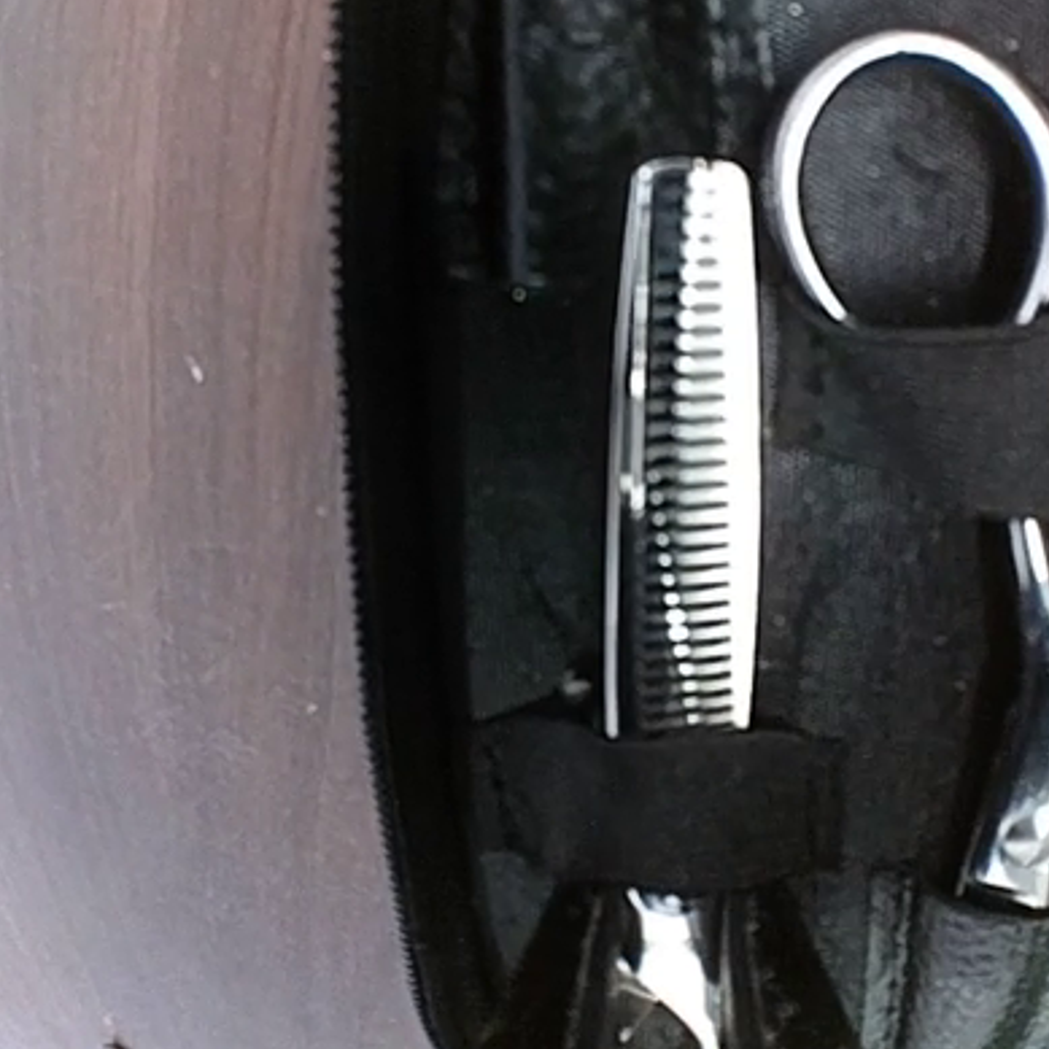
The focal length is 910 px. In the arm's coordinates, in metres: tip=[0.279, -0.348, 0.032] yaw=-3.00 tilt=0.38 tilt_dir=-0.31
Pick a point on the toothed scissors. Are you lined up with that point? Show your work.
Toothed scissors: at (680, 454)
Spot straight below the gripper: (668, 907)
Error right in the image ~ 0.000 m
Error up in the image ~ 0.052 m
Image right, in the arm's axes = (cos(yaw), sin(yaw)) = (cos(-3.00), sin(-3.00)) = (-0.990, -0.141)
Image up, in the arm's axes = (-sin(yaw), cos(yaw)) = (0.141, -0.990)
Move = error right * image right + error up * image up = 0.000 * (-0.990, -0.141) + 0.052 * (0.141, -0.990) = (0.007, -0.051) m
Target = tip + move = (0.279, -0.348) + (0.007, -0.051) = (0.286, -0.399) m
Distance to move = sqrt(0.007**2 + (-0.051)**2) = 0.051 m
Lined up (within 0.02 m)? 0.051 >= 0.02, so no
